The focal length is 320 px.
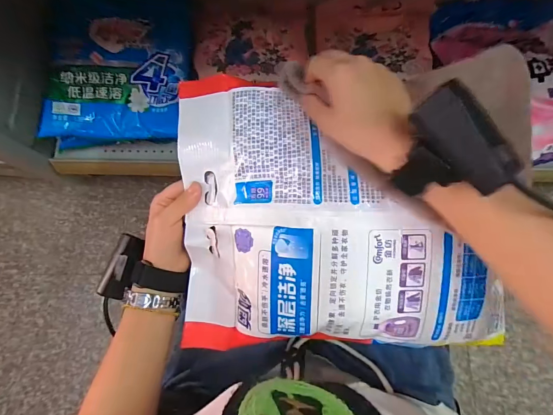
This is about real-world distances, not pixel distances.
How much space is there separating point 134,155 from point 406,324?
58.6 cm

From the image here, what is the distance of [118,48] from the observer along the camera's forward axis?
575 millimetres

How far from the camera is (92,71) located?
573 millimetres

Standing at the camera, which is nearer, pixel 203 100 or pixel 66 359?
pixel 203 100

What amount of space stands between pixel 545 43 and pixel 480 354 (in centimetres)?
71.6

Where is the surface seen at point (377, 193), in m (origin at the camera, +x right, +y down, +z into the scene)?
(0.091, -0.013, 0.291)

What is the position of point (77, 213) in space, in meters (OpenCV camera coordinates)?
(-0.458, 0.013, 0.712)

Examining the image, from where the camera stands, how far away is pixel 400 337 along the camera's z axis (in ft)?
1.04

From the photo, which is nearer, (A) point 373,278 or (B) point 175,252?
(A) point 373,278

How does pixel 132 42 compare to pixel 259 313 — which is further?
pixel 132 42

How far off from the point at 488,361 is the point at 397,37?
76.4 centimetres

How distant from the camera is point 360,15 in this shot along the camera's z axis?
0.70m

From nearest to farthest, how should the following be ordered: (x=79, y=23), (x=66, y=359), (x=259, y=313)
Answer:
(x=259, y=313)
(x=79, y=23)
(x=66, y=359)

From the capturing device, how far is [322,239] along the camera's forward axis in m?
0.29

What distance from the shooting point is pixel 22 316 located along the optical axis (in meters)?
0.67

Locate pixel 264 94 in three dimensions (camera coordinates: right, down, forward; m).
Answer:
(-0.013, -0.114, 0.312)

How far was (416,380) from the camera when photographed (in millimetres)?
372

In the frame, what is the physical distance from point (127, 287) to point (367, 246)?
0.805 feet

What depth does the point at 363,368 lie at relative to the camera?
0.37 m

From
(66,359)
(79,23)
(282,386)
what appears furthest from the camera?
(66,359)

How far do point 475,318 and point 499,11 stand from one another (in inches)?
28.74

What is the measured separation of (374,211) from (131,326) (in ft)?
0.84

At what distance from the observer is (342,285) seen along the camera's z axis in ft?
0.97
